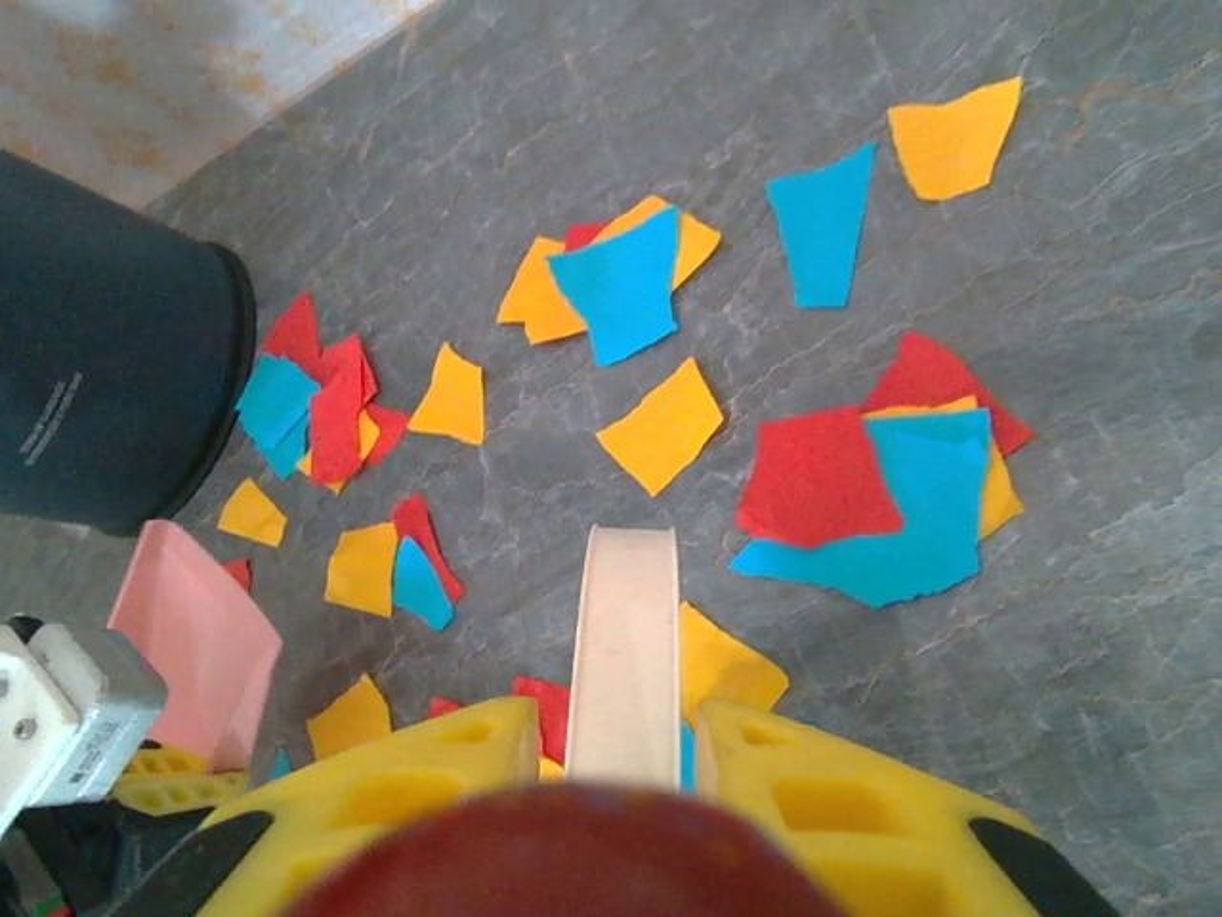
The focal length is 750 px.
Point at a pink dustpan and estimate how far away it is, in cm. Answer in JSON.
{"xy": [193, 621], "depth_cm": 32.8}
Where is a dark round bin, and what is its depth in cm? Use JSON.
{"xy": [125, 314], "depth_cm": 44.8}
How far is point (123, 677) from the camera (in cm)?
22.6
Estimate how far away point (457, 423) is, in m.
0.398
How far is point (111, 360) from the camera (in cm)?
44.0
